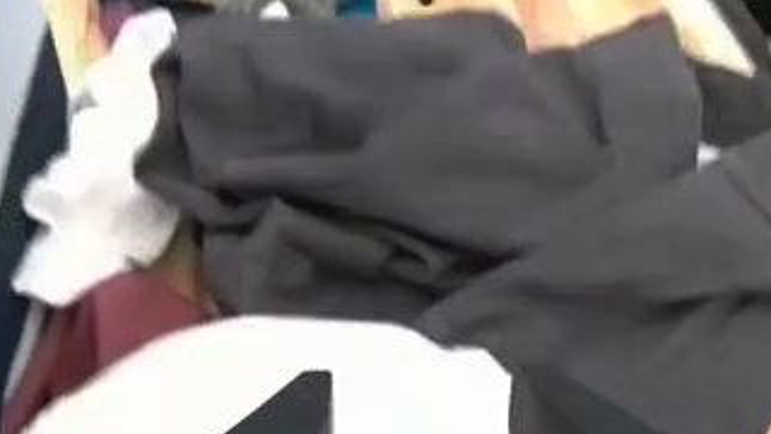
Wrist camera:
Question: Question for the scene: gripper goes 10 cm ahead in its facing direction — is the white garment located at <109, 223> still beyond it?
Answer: yes

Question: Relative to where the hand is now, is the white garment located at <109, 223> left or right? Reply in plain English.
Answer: The answer is left.

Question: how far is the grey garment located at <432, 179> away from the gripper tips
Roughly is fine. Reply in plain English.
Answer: Something like 26 cm.

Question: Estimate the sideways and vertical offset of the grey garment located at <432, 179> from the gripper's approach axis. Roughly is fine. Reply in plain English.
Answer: The alignment correction needed for the grey garment located at <432, 179> in gripper coordinates is 2 cm right and 3 cm down.

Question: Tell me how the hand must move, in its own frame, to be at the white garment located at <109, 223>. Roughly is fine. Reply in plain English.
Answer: It's 14 cm left, 6 cm down and 28 cm forward.

